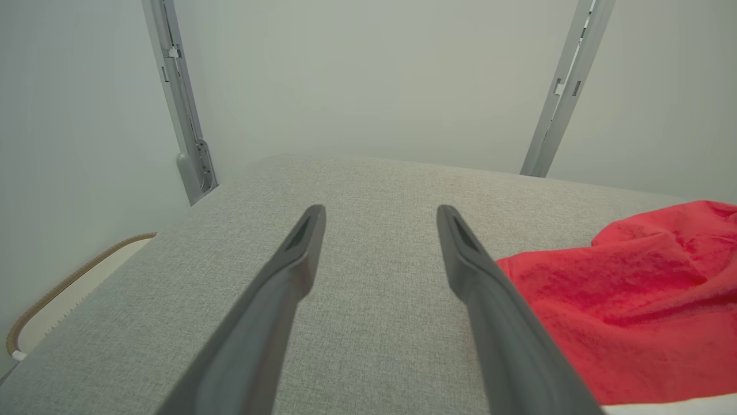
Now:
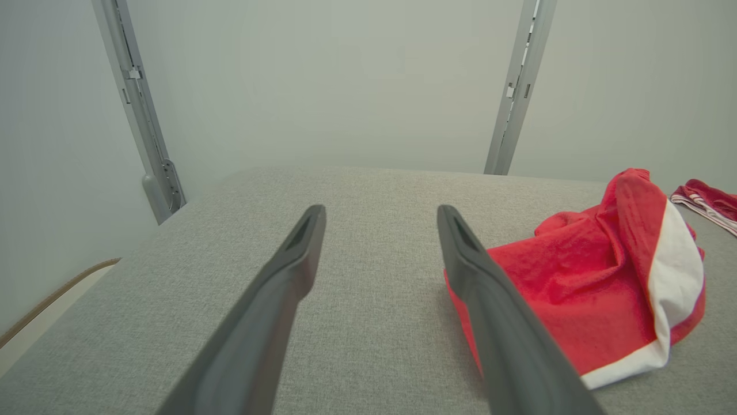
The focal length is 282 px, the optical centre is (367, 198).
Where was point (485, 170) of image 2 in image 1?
[522, 171]
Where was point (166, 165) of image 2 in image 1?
[199, 144]
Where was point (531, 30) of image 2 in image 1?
[585, 25]
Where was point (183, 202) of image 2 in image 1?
[214, 182]
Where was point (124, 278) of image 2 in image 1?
[155, 258]
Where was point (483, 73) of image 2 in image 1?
[530, 67]
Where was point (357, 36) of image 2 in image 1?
[398, 22]
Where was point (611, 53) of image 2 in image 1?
[675, 53]
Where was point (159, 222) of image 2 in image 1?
[191, 202]
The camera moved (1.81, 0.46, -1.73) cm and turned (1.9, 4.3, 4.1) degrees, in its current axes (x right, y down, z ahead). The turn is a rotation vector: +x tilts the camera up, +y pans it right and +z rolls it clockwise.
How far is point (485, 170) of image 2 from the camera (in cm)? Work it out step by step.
In image 1: (522, 171)
Lens distortion: small
With the camera's turn undone = (522, 171) rotated by (-1.9, -4.3, -4.1) degrees = (493, 171)
Parallax in x = 493 − 485 = 8 px, too small to triangulate
Depth by eye ≈ 82.3 cm
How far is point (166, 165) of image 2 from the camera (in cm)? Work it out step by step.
In image 1: (199, 144)
Lens distortion: small
With the camera's turn undone = (199, 144) rotated by (-1.9, -4.3, -4.1) degrees = (167, 165)
Parallax in x = 167 − 166 = 1 px, too small to triangulate
Depth by eye ≈ 83.8 cm
